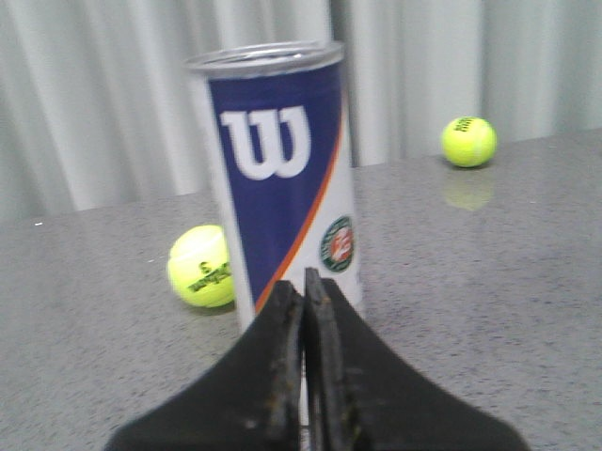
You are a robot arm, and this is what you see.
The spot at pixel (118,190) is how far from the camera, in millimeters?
631
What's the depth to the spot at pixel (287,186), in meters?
0.201
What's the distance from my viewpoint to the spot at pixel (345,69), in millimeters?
635
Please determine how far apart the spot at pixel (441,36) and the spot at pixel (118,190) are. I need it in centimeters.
48.4
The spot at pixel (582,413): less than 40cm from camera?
Yep
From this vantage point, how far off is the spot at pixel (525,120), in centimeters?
70.7
